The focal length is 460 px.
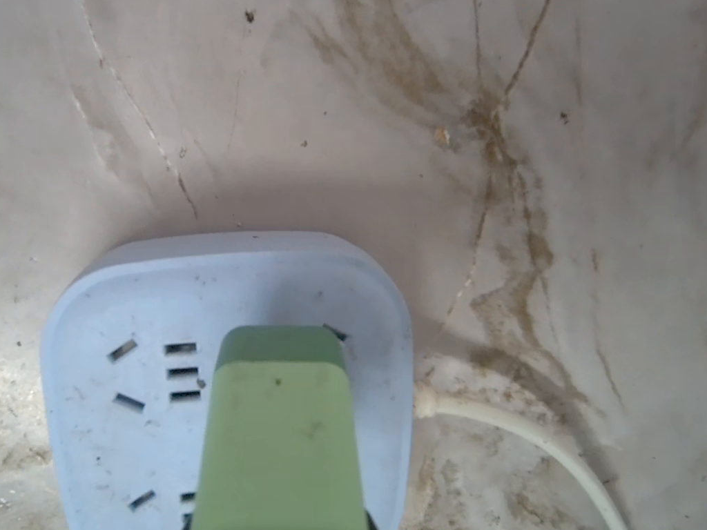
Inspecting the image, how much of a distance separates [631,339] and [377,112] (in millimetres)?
118

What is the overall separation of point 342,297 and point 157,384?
0.165 ft

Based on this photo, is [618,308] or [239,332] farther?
[618,308]

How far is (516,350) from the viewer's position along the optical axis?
0.17m

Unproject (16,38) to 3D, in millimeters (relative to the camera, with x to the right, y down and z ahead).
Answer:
(-89, -56, 110)

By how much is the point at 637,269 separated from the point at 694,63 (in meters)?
0.06

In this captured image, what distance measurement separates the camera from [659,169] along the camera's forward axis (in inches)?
6.52

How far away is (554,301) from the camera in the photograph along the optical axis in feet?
0.56

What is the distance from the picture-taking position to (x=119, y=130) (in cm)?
12.2

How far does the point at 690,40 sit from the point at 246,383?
0.532 feet

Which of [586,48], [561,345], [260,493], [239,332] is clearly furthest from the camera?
[561,345]

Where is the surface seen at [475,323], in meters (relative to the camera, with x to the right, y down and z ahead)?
(0.039, 0.018, 0.164)

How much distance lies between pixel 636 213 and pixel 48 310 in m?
0.19

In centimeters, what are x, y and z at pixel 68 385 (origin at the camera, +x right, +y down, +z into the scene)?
(-7.1, 2.8, 10.5)

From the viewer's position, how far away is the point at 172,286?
10.5 centimetres

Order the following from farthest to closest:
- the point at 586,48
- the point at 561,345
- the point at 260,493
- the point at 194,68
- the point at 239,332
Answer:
1. the point at 561,345
2. the point at 586,48
3. the point at 194,68
4. the point at 239,332
5. the point at 260,493

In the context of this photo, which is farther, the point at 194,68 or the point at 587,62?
the point at 587,62

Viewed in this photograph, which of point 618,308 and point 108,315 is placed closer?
point 108,315

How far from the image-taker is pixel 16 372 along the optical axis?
0.13 meters

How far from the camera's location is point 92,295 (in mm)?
101

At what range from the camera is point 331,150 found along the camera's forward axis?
138 millimetres

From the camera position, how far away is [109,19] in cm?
11.5
